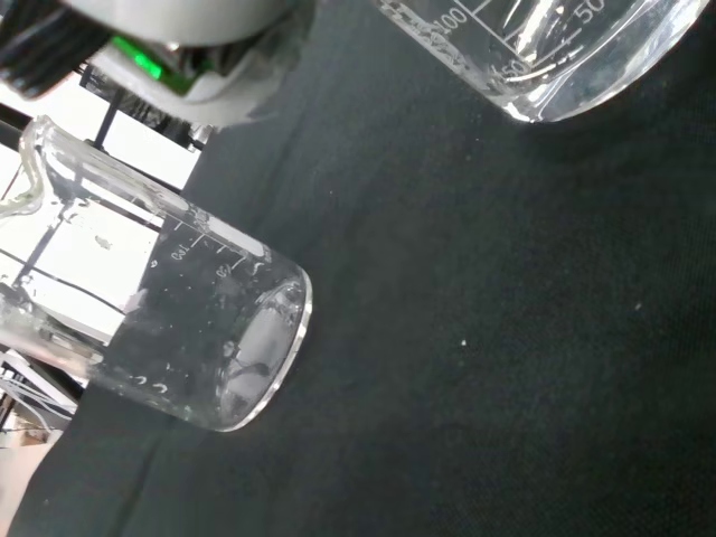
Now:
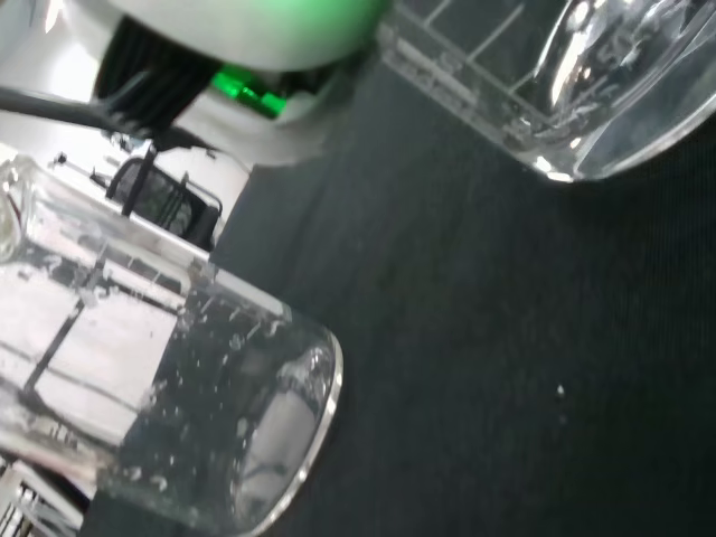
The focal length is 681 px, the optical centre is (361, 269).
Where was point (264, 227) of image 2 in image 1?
[247, 152]
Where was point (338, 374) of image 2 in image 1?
[308, 304]
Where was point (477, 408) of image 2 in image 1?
[410, 343]
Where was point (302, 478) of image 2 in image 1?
[276, 388]
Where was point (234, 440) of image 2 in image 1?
[220, 355]
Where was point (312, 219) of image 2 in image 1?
[292, 153]
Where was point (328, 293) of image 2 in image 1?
[303, 229]
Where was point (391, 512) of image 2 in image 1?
[341, 416]
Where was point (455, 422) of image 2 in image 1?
[394, 352]
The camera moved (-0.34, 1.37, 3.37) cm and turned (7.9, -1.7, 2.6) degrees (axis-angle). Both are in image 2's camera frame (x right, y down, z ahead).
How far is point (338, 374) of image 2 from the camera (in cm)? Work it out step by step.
Same point in image 1: (308, 304)
Lens distortion: small
With the camera's turn undone = (308, 304) rotated by (-7.9, 1.7, -2.6) degrees = (331, 401)
Parallax in y = 401 - 374 = 27 px
Pixels from centre = 401 - 269 = 132 px
Depth = (focal length * move down - pixels from centre * move ahead) / parallax = (681 * 1.37 - 132 * 3.37) / 27 = (932.97 - 444.84) / 27 = 488.13 / 27 = 18.1 cm
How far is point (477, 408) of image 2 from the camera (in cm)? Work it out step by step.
Same point in image 1: (410, 343)
Lens distortion: small
With the camera's turn undone = (410, 343) rotated by (-7.9, 1.7, -2.6) degrees = (437, 438)
Parallax in x = 437 - 477 = -40 px
Pixels from centre = 437 - 361 = 76 px
Depth = (focal length * move right - pixels from centre * move ahead) / parallax = (681 * (-0.34) - 76 * 3.37) / (-40) = (-231.54 - 256.12) / (-40) = -487.66 / (-40) = 12.2 cm
